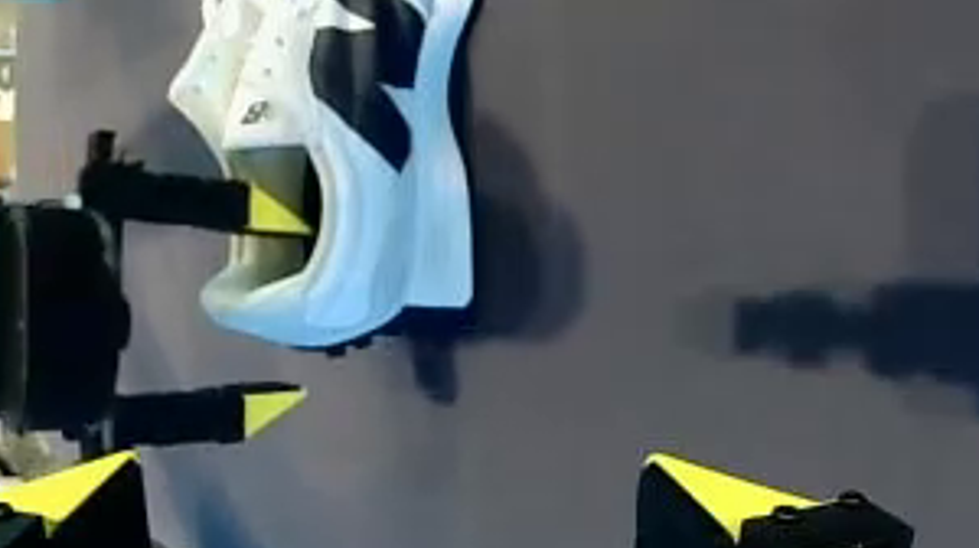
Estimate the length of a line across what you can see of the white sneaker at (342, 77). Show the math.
Actual size ≈ 13.2 cm
Edges: (177, 76), (448, 79)
Apparent size = √((448 - 177)² + (79 - 76)²) = 271 px
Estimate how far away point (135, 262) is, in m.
0.626
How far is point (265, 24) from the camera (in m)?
0.280
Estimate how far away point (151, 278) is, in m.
0.602
